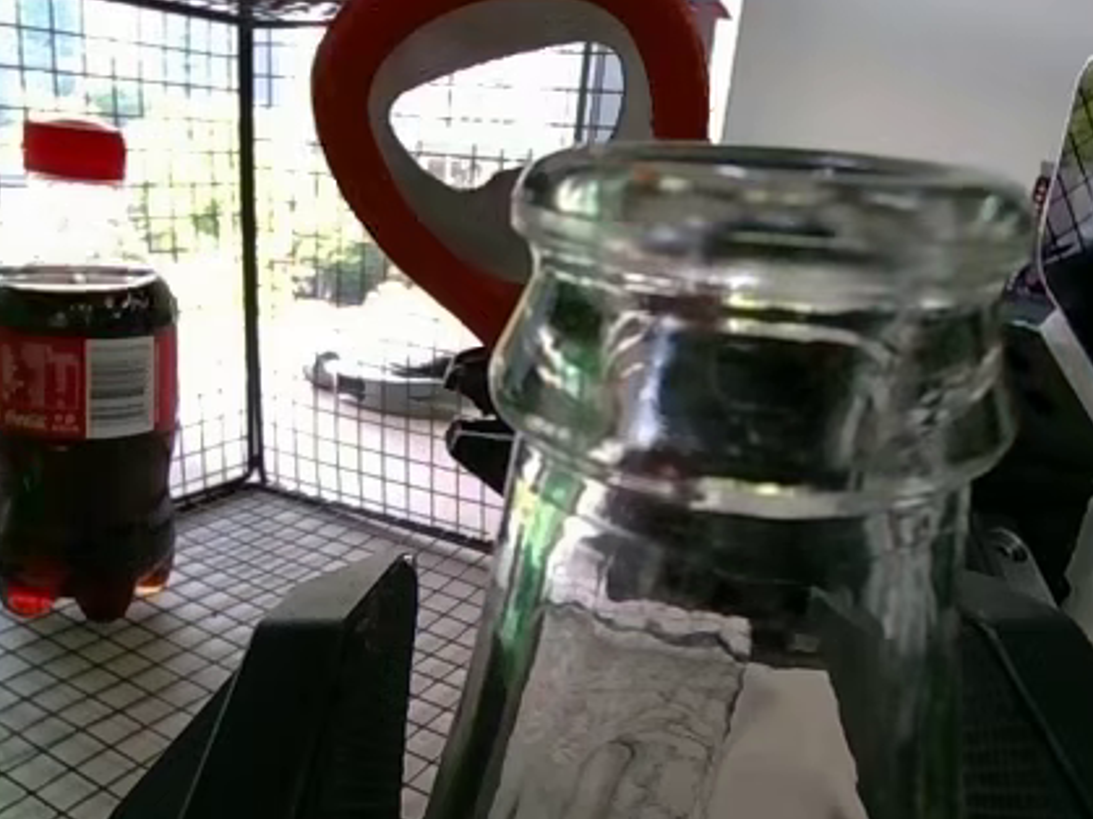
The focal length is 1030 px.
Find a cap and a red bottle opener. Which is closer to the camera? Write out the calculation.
Cap: pixel (84, 149), depth ≈ 31.4 cm
Red bottle opener: pixel (379, 37), depth ≈ 11.2 cm
Comparison: 11.2 < 31.4
Closer to the camera: red bottle opener
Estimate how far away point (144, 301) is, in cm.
32.6
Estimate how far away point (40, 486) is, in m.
0.331
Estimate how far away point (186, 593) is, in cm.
38.6
